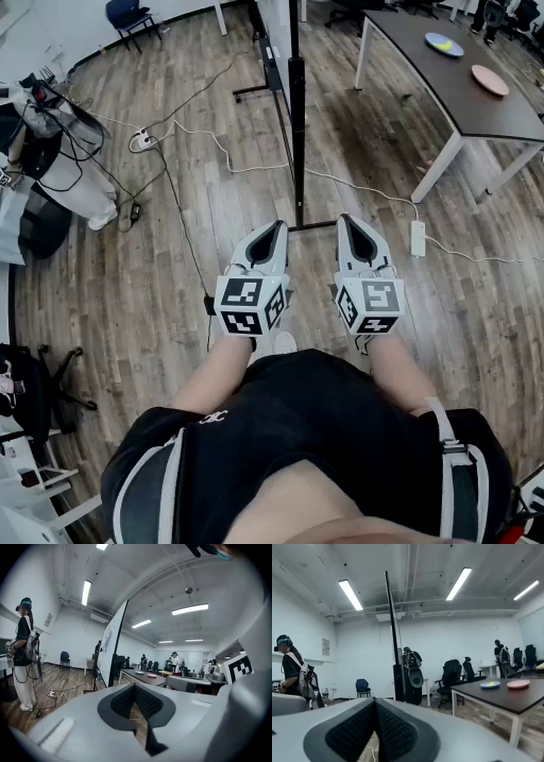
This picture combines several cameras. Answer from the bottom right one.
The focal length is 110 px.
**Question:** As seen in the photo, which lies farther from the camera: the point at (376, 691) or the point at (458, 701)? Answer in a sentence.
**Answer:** Of the point at (376, 691) and the point at (458, 701), the more distant from the viewpoint is the point at (376, 691).

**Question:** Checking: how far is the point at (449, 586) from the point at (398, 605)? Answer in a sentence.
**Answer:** distance from the point at (449, 586) to the point at (398, 605) is roughly 2.12 meters

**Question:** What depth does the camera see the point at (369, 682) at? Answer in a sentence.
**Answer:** The point at (369, 682) lies at roughly 3.99 meters from the camera.

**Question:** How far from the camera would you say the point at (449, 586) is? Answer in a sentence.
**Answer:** The photo places the point at (449, 586) at a depth of 3.86 meters.

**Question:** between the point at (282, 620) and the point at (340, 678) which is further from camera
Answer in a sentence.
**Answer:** Comparing the point at (282, 620) with the point at (340, 678), the object at greater depth is the point at (340, 678).

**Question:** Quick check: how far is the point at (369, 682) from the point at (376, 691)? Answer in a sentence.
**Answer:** The real-world distance between the point at (369, 682) and the point at (376, 691) is approximately 0.43 meters.

